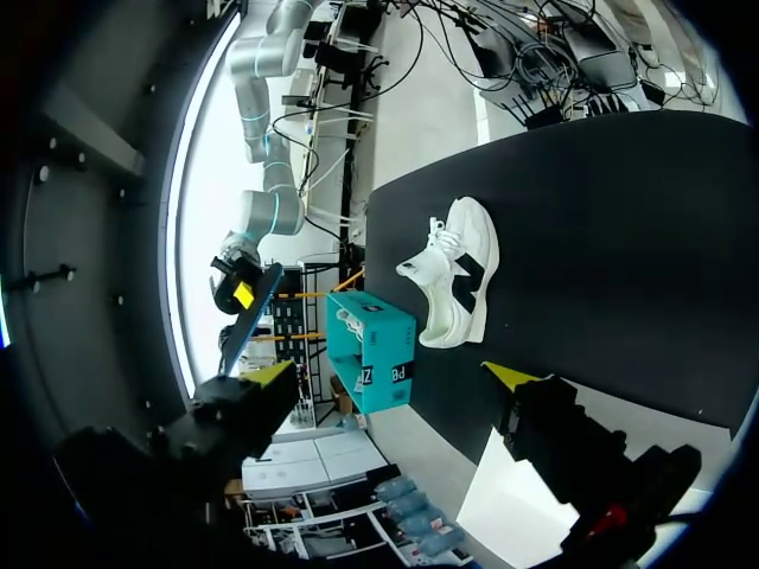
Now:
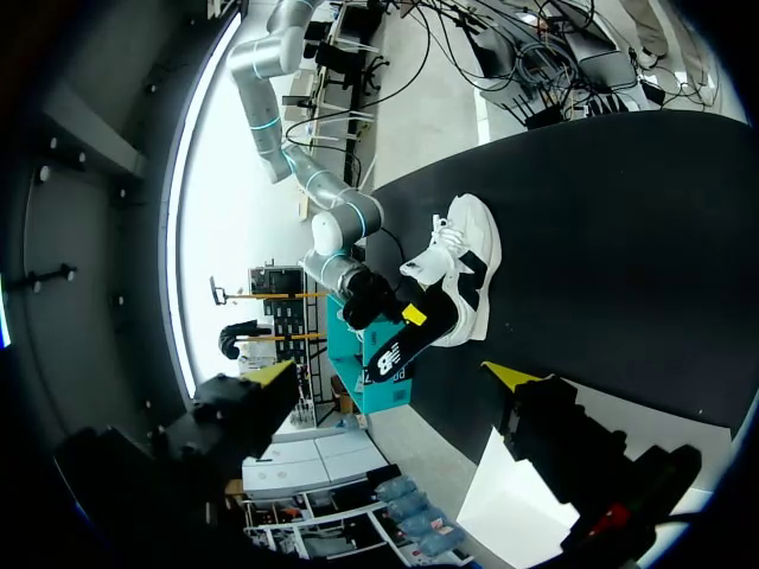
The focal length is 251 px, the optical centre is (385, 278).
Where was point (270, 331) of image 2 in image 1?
[270, 331]
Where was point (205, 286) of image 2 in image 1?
[205, 286]
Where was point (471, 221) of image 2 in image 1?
[469, 223]
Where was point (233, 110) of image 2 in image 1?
[232, 110]
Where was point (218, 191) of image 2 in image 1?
[218, 191]
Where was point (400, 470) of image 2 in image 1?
[399, 469]
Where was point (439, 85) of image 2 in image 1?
[438, 85]
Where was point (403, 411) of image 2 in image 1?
[403, 411]
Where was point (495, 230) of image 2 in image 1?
[493, 233]
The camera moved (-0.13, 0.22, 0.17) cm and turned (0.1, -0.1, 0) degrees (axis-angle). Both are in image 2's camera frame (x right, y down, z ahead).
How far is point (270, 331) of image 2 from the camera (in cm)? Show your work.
In image 1: (270, 331)
Lens distortion: too large to triangulate
Depth ≈ 274.1 cm
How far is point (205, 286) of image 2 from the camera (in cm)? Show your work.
In image 1: (205, 286)
Lens distortion: too large to triangulate
Depth ≈ 273.0 cm
